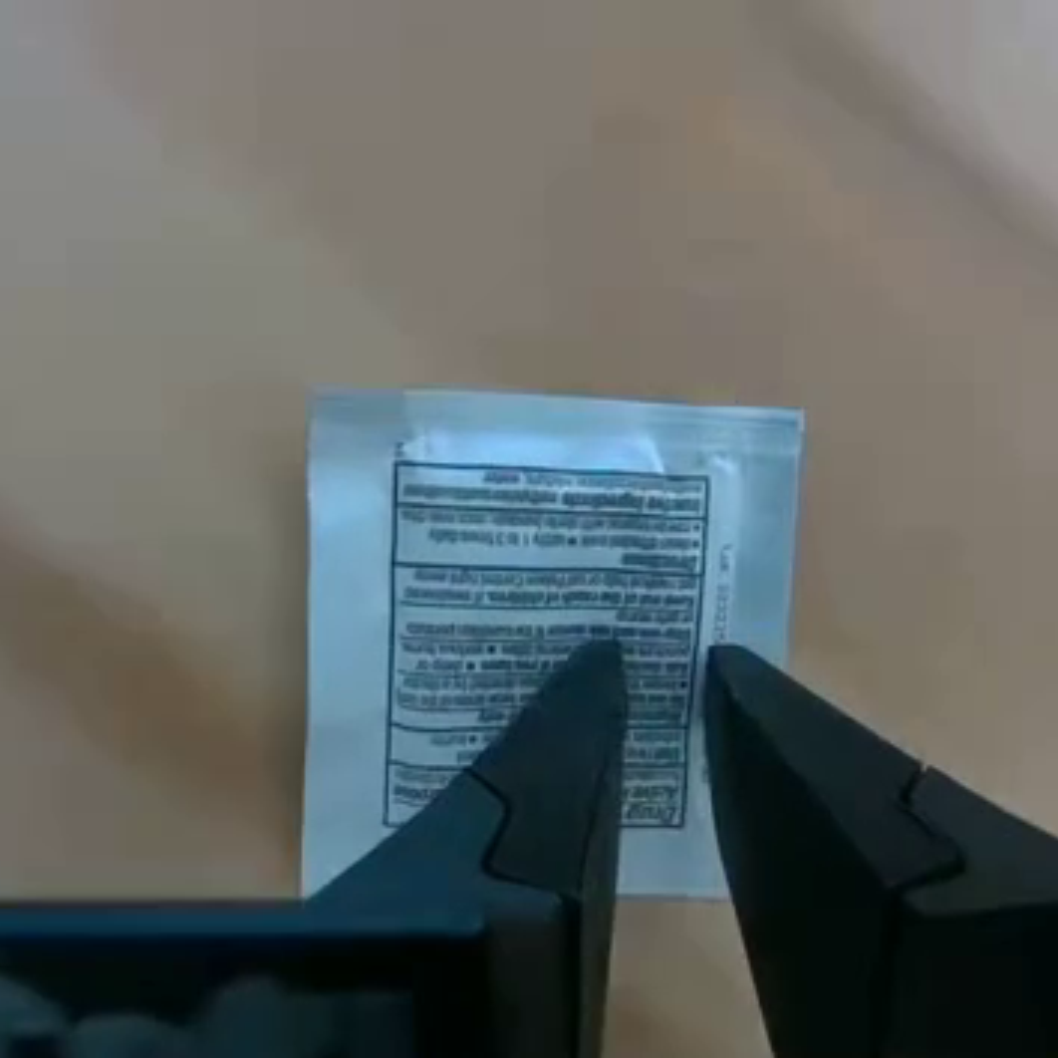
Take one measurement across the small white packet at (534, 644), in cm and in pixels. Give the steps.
Real span ≈ 5.2 cm
Opposite edges: (309, 641), (787, 648)
Apparent span = √((787 − 309)² + (648 − 641)²) = 478 px
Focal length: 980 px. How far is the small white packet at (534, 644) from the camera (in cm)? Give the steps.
Distance = focal length × real span / apparent span = 980 × 5.2 / 478 = 10.7 cm
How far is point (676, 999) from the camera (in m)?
0.112
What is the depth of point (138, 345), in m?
0.099
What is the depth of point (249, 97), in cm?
9.8
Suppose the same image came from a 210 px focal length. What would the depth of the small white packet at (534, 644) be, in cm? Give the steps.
Distance = focal length × real span / apparent span = 210 × 5.2 / 478 = 2.3 cm
